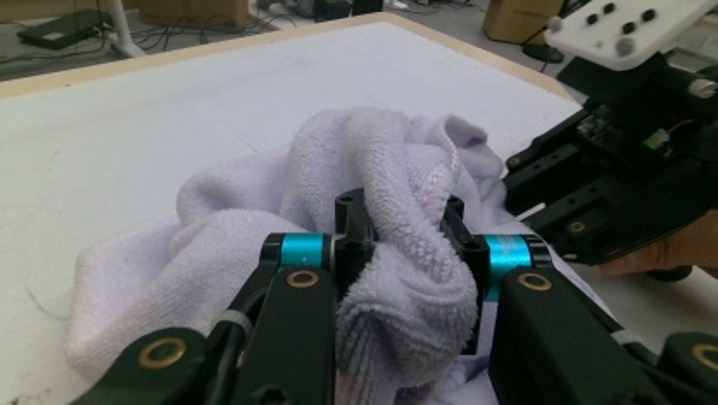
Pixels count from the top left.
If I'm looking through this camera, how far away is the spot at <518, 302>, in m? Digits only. 0.065
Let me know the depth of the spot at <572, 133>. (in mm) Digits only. 189
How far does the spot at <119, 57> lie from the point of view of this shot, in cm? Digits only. 169.4
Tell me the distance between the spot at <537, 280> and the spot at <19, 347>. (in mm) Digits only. 197
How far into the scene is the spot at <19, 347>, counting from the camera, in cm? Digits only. 15.3
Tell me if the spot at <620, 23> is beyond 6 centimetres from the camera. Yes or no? Yes
